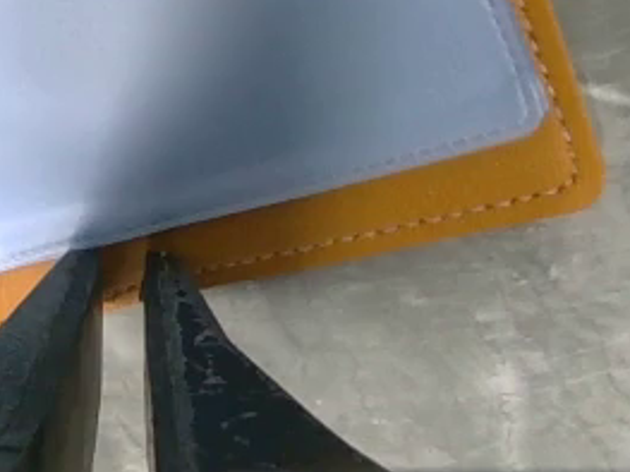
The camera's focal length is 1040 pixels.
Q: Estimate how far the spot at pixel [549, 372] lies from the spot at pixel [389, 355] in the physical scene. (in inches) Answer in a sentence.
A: I'd say 0.9 inches.
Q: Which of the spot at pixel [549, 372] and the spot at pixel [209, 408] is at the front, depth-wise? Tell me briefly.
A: The spot at pixel [209, 408].
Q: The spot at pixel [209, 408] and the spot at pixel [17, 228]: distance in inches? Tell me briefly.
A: Just about 2.4 inches.
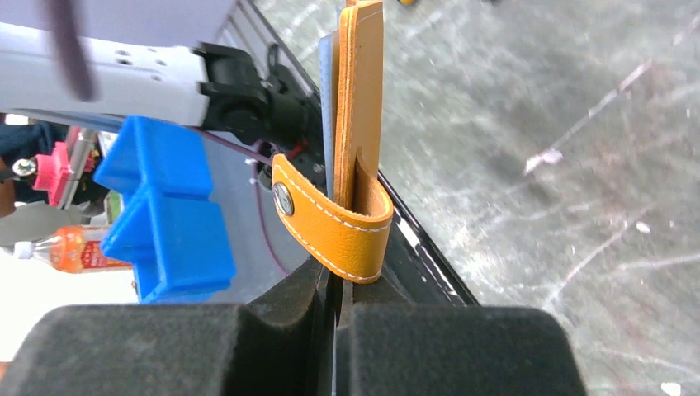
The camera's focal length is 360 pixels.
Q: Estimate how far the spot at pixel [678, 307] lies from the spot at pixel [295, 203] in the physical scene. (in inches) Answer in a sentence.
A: I'd say 11.0 inches.
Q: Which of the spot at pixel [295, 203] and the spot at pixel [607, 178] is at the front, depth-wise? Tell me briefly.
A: The spot at pixel [295, 203].
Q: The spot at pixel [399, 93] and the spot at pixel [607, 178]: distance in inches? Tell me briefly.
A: Just about 8.3 inches.
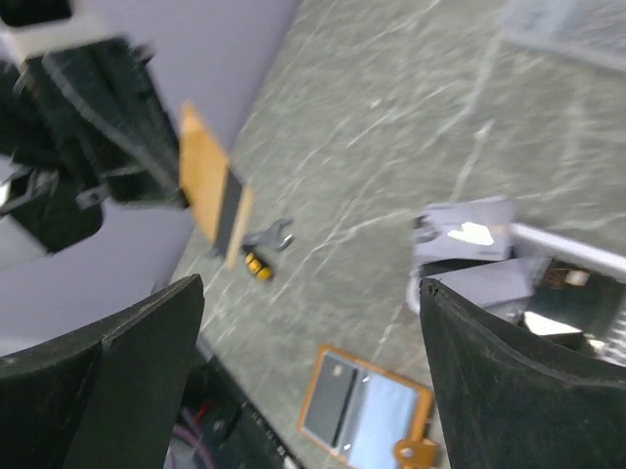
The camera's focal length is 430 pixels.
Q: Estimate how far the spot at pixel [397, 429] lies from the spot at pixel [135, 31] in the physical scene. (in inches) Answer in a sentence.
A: I'd say 27.9 inches.
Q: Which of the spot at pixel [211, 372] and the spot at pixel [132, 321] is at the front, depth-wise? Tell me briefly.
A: The spot at pixel [132, 321].
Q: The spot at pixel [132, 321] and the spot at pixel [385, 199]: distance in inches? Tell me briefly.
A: Just about 17.2 inches.
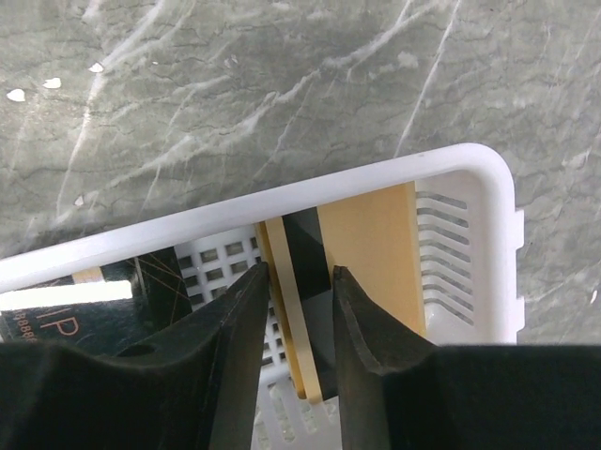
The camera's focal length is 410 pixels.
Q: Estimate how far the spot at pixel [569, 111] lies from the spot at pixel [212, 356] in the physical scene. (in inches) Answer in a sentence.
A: I'd say 7.6 inches.
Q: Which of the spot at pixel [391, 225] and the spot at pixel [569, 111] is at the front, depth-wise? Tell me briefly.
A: The spot at pixel [391, 225].
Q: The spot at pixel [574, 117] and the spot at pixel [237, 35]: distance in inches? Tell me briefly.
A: Just about 6.2 inches.
